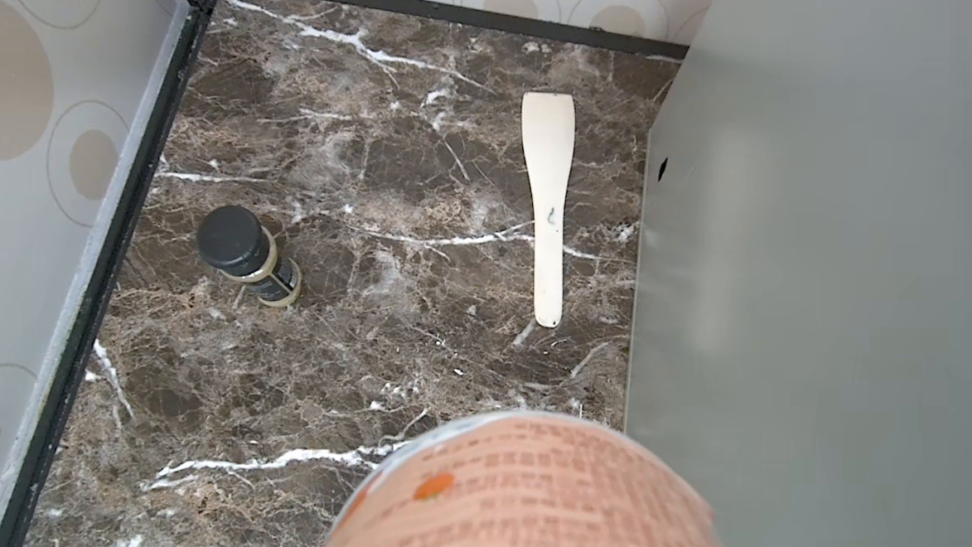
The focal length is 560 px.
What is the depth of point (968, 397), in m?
0.124
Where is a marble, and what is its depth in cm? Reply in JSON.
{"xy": [345, 125], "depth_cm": 51.0}
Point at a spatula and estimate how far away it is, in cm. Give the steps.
Position in the image: (549, 108)
Edge pixels: (548, 94), (548, 326)
Size in the image = 326 − 94 = 232 px
Actual size ≈ 21.1 cm
Distance = focal length × actual size / size in the image = 560 × 21.1 / 232 = 50.9 cm
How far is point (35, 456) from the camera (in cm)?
46.2
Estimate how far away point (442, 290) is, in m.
0.472
